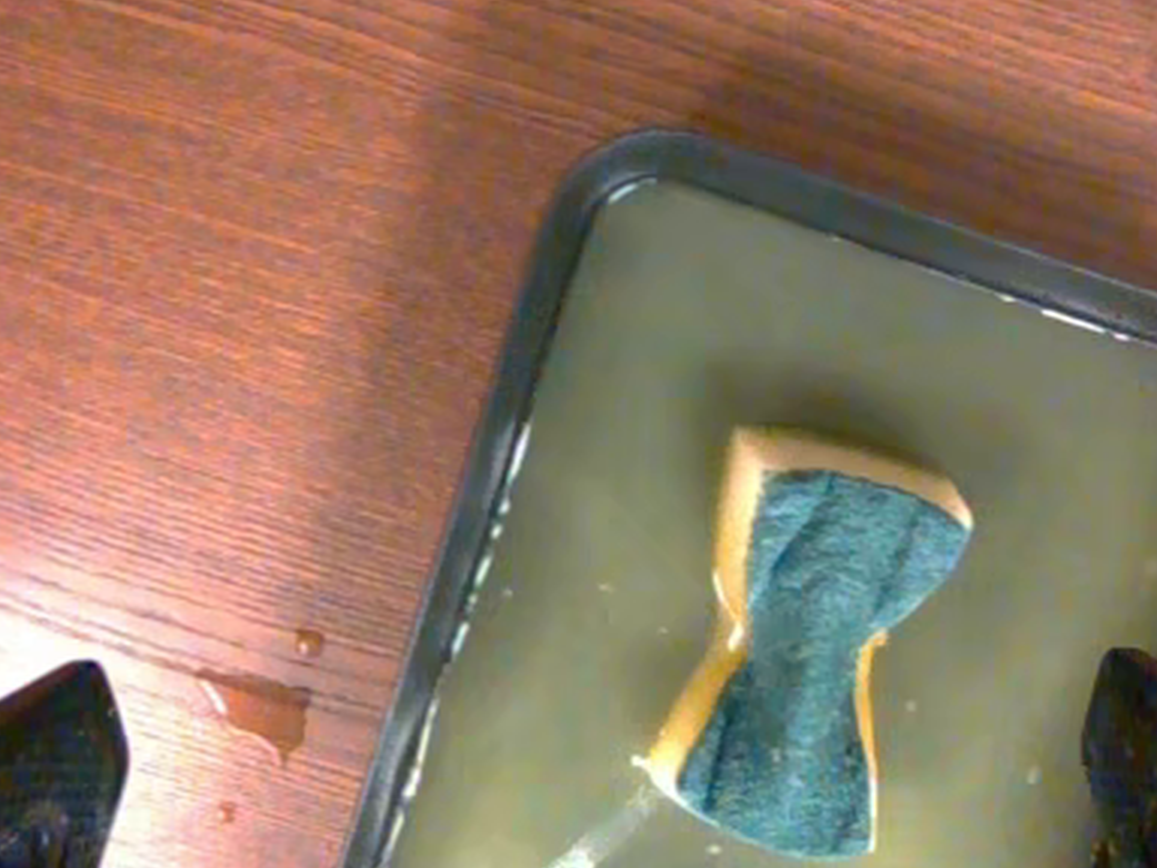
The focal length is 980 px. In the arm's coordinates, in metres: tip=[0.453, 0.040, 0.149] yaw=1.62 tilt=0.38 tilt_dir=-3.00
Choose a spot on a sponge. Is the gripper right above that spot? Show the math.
Sponge: pixel (839, 522)
Where the gripper would land: (630, 455)
Gap right in the image ≈ 0.047 m
Gap up in the image ≈ -0.010 m
Image right, in the arm's axes = (cos(yaw), sin(yaw)) = (cos(1.62), sin(1.62)) = (-0.049, 0.999)
Image up, in the arm's axes = (-sin(yaw), cos(yaw)) = (-0.999, -0.049)
Move = gap right × image right + gap up × image up = 0.047 × (-0.049, 0.999) + (-0.010) × (-0.999, -0.049) = (0.008, 0.047) m
New position = tip + move = (0.453, 0.040) + (0.008, 0.047) = (0.461, 0.087) m
Length of the move = √(0.008² + 0.047²) = 0.048 m
Lined up (within 0.02 m)? 0.048 ≥ 0.02, so no
